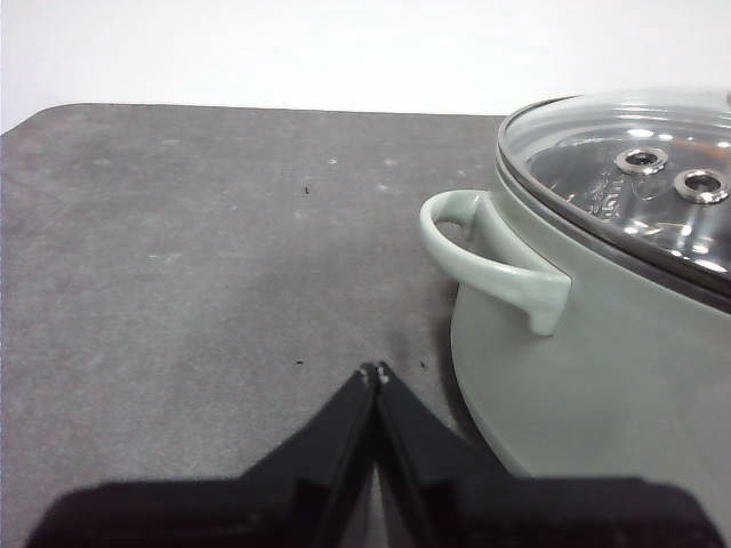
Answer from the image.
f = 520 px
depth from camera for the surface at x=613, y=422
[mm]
The depth is 180 millimeters.
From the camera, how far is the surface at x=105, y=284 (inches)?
14 inches or so.
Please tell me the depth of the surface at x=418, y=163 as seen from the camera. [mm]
589 millimeters from the camera.
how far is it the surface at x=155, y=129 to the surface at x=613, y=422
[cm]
About 62 centimeters apart.
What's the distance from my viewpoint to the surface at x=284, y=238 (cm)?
Maybe 43 centimeters.
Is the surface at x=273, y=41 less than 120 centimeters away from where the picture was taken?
Yes
